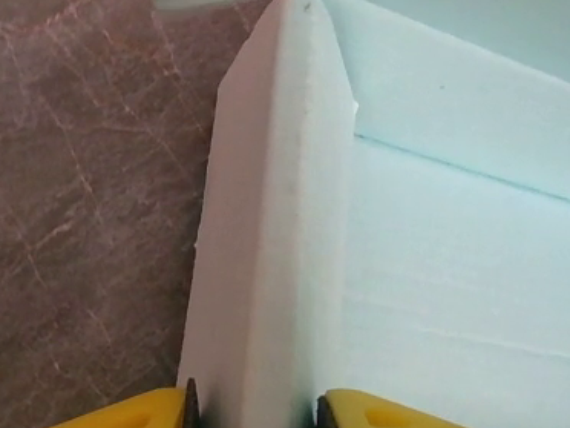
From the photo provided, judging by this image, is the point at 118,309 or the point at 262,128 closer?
the point at 262,128

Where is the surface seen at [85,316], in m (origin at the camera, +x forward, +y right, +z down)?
(0.122, -0.041, 0.021)

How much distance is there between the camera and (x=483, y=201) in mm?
157

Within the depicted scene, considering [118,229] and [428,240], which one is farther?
[428,240]

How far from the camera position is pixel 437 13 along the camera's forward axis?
103 mm

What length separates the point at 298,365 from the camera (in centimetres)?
8.1

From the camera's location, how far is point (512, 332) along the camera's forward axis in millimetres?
154

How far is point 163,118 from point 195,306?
43 millimetres

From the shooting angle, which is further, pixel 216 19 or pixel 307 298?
pixel 216 19

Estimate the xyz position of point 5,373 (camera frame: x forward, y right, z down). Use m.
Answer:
(0.114, -0.054, 0.031)

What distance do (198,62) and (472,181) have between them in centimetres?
7.5

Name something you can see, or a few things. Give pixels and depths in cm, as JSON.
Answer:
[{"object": "box", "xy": [273, 240], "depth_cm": 8.4}]

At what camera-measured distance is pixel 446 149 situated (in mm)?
147

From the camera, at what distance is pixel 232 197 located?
0.104m

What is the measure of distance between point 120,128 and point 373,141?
0.060 meters

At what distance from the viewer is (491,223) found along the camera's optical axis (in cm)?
15.6

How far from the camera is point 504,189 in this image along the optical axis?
0.160 m
